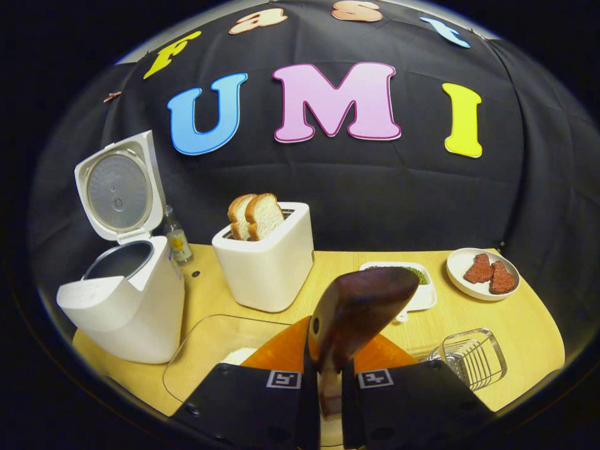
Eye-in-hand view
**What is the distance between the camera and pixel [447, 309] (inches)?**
Depth: 10.3 inches.

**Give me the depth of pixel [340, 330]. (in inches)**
It's about 2.3 inches away.

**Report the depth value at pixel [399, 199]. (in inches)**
Roughly 21.6 inches.

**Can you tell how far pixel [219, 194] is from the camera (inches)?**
Close to 24.2 inches.

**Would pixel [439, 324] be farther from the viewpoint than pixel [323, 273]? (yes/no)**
No.

